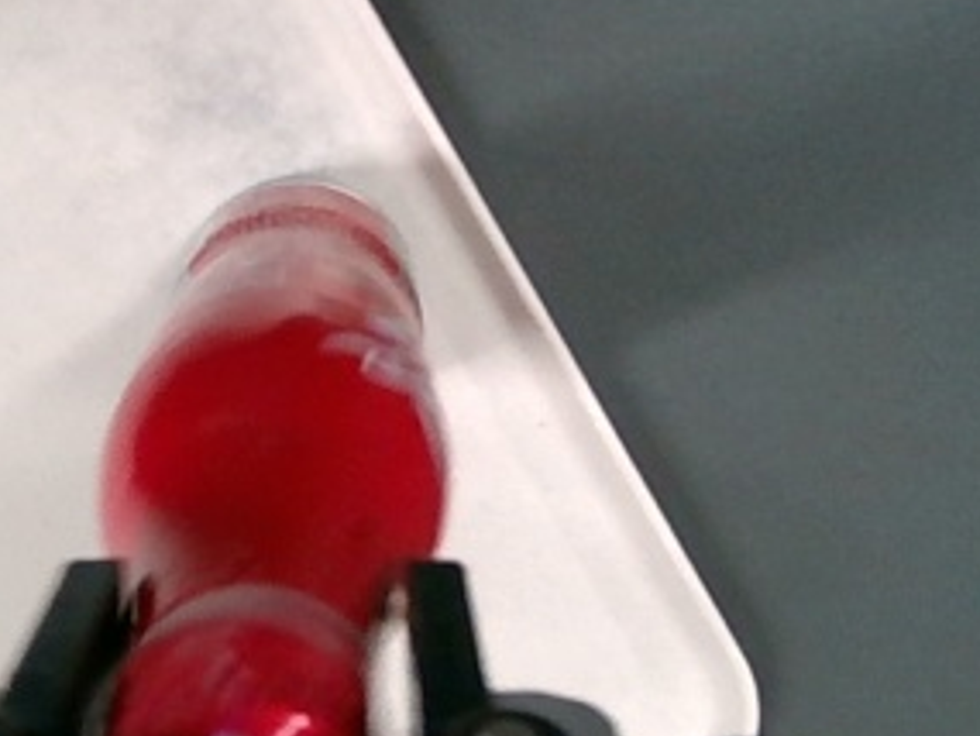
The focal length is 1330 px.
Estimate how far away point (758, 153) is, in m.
0.293
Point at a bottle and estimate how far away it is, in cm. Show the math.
Location: (269, 490)
Edges: (126, 563), (398, 568)
Apparent span = √((398 − 126)² + (568 − 563)²) = 272 px
Real span ≈ 3.1 cm
Depth = focal length × real span ÷ apparent span = 1330 × 3.1 ÷ 272 = 15.2 cm
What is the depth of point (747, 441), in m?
0.306
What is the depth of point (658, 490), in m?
0.309
